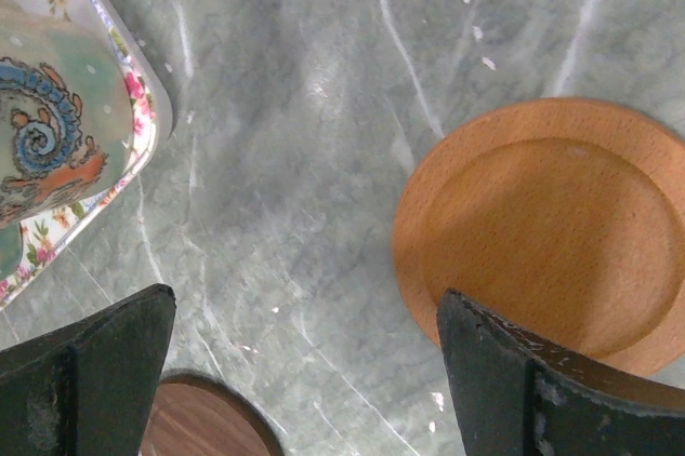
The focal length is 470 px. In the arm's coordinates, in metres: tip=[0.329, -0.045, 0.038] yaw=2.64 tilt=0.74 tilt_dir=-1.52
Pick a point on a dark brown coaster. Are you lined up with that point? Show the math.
Dark brown coaster: pixel (211, 436)
Where the gripper would land, going straight down: (339, 266)
Offset right in the image ≈ -0.064 m
Offset up in the image ≈ -0.096 m
Image right, in the arm's axes = (cos(yaw), sin(yaw)) = (cos(2.64), sin(2.64)) = (-0.877, 0.481)
Image up, in the arm's axes = (-sin(yaw), cos(yaw)) = (-0.481, -0.877)
Move = offset right × image right + offset up × image up = -0.064 × (-0.877, 0.481) + (-0.096) × (-0.481, -0.877) = (0.102, 0.053) m
New position = tip + move = (0.329, -0.045) + (0.102, 0.053) = (0.431, 0.008) m
Length of the move = √(0.102² + 0.053²) = 0.115 m
Lined up (within 0.02 m)? 0.115 ≥ 0.02, so no
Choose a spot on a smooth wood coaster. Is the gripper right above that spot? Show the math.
Smooth wood coaster: pixel (568, 236)
Where the gripper would land, going straight down: (339, 266)
Offset right in the image ≈ 0.073 m
Offset up in the image ≈ 0.023 m
Image right, in the arm's axes = (cos(yaw), sin(yaw)) = (cos(2.64), sin(2.64)) = (-0.877, 0.481)
Image up, in the arm's axes = (-sin(yaw), cos(yaw)) = (-0.481, -0.877)
Move = offset right × image right + offset up × image up = 0.073 × (-0.877, 0.481) + 0.023 × (-0.481, -0.877) = (-0.075, 0.015) m
New position = tip + move = (0.329, -0.045) + (-0.075, 0.015) = (0.254, -0.030) m
Length of the move = √((-0.075)² + 0.015²) = 0.076 m
Lined up (within 0.02 m)? 0.076 ≥ 0.02, so no
